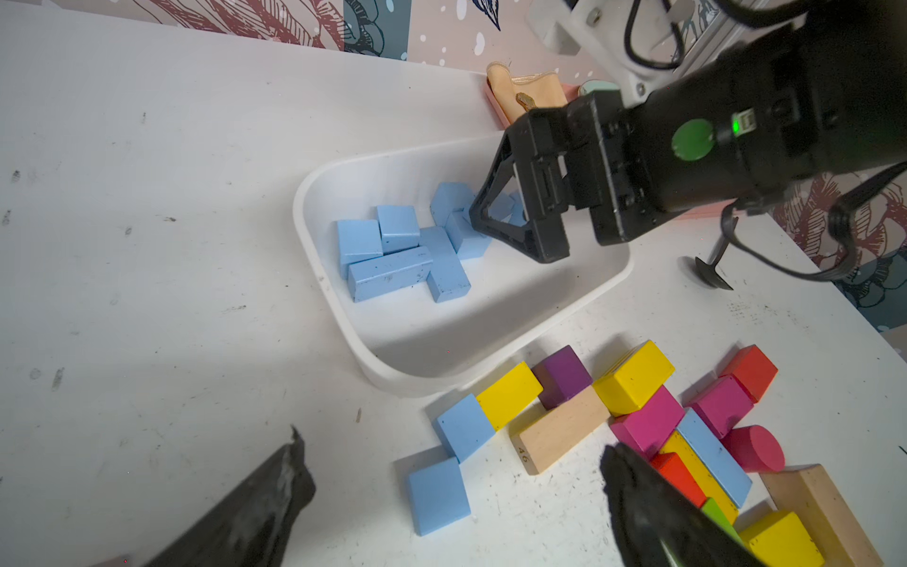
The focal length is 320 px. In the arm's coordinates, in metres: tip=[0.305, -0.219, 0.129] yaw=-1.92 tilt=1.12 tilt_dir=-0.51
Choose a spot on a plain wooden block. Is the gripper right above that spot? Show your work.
Plain wooden block: pixel (559, 432)
Spot straight below the gripper: (392, 489)
Offset right in the image: about 0.109 m
Offset up in the image: about 0.032 m
Image right, in the arm's axes = (cos(yaw), sin(yaw)) = (cos(-1.92), sin(-1.92)) = (-0.342, -0.940)
Image up, in the arm's axes = (-sin(yaw), cos(yaw)) = (0.940, -0.342)
Move = offset right * image right + offset up * image up = 0.109 * (-0.342, -0.940) + 0.032 * (0.940, -0.342) = (-0.007, -0.113) m
Target = tip + move = (0.305, -0.219) + (-0.007, -0.113) = (0.298, -0.332) m
Length of the move = sqrt((-0.007)^2 + (-0.113)^2) = 0.113 m
Lined up (within 0.02 m)? 0.113 >= 0.02, so no
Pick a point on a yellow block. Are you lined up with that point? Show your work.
Yellow block: pixel (509, 395)
Spot straight below the gripper: (392, 489)
Offset right in the image: about 0.074 m
Offset up in the image: about 0.053 m
Image right, in the arm's axes = (cos(yaw), sin(yaw)) = (cos(-1.92), sin(-1.92)) = (-0.342, -0.940)
Image up, in the arm's axes = (-sin(yaw), cos(yaw)) = (0.940, -0.342)
Move = offset right * image right + offset up * image up = 0.074 * (-0.342, -0.940) + 0.053 * (0.940, -0.342) = (0.025, -0.088) m
Target = tip + move = (0.305, -0.219) + (0.025, -0.088) = (0.330, -0.307) m
Length of the move = sqrt(0.025^2 + (-0.088)^2) = 0.091 m
Lined up (within 0.02 m)? 0.091 >= 0.02, so no
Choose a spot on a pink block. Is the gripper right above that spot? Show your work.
Pink block: pixel (647, 424)
Spot straight below the gripper: (392, 489)
Offset right in the image: about 0.185 m
Offset up in the image: about 0.040 m
Image right, in the arm's axes = (cos(yaw), sin(yaw)) = (cos(-1.92), sin(-1.92)) = (-0.342, -0.940)
Image up, in the arm's axes = (-sin(yaw), cos(yaw)) = (0.940, -0.342)
Move = offset right * image right + offset up * image up = 0.185 * (-0.342, -0.940) + 0.040 * (0.940, -0.342) = (-0.026, -0.188) m
Target = tip + move = (0.305, -0.219) + (-0.026, -0.188) = (0.279, -0.407) m
Length of the move = sqrt((-0.026)^2 + (-0.188)^2) = 0.190 m
Lined up (within 0.02 m)? 0.190 >= 0.02, so no
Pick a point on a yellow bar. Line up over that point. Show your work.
Yellow bar: pixel (687, 456)
Spot straight below the gripper: (392, 489)
Offset right in the image: about 0.214 m
Offset up in the image: about 0.020 m
Image right, in the arm's axes = (cos(yaw), sin(yaw)) = (cos(-1.92), sin(-1.92)) = (-0.342, -0.940)
Image up, in the arm's axes = (-sin(yaw), cos(yaw)) = (0.940, -0.342)
Move = offset right * image right + offset up * image up = 0.214 * (-0.342, -0.940) + 0.020 * (0.940, -0.342) = (-0.054, -0.208) m
Target = tip + move = (0.305, -0.219) + (-0.054, -0.208) = (0.251, -0.427) m
Length of the move = sqrt((-0.054)^2 + (-0.208)^2) = 0.215 m
Lined up already (within 0.02 m)? 0.215 >= 0.02, so no
